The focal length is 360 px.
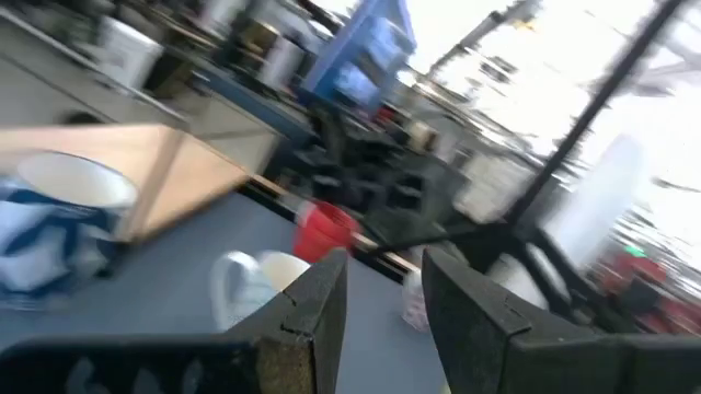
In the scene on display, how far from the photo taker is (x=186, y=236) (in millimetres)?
485

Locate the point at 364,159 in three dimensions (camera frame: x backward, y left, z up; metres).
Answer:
(-0.599, -0.018, 0.069)

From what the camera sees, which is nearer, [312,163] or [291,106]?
[312,163]

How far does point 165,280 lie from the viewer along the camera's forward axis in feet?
1.281

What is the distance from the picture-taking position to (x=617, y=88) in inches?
26.68

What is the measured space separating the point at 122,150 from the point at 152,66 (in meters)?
4.187

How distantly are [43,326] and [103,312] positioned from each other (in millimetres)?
43

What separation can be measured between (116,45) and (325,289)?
479.5 cm

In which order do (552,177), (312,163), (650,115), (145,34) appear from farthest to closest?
(145,34) → (650,115) → (312,163) → (552,177)

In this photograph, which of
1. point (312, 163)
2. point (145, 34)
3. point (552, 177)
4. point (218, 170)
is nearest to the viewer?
point (218, 170)

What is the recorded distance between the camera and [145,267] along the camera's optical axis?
1.280 feet

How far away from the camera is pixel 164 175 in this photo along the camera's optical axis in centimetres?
50.4

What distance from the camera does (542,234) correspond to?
0.948m

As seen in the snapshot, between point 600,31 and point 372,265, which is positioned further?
point 600,31

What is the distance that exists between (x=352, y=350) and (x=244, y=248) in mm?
221

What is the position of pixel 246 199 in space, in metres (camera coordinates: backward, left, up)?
(-0.725, 0.218, 0.001)

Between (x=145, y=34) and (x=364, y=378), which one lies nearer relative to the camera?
(x=364, y=378)

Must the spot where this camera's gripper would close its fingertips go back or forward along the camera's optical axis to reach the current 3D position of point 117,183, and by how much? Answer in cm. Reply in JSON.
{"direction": "forward", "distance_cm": 19.5}

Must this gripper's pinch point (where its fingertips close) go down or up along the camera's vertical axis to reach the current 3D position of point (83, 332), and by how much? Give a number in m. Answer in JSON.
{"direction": "down", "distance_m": 0.089}

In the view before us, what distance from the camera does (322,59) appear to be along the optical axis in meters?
1.041

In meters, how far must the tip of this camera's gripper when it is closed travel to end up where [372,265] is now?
0.688

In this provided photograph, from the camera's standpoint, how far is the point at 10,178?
244 mm

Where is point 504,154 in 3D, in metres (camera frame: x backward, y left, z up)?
(-3.948, -1.682, 0.506)

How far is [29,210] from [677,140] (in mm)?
4407

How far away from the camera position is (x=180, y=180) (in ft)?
1.696

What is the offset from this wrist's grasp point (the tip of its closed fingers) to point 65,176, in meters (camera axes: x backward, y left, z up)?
(-0.163, 0.234, 0.037)

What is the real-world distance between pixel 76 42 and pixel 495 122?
4.644 metres
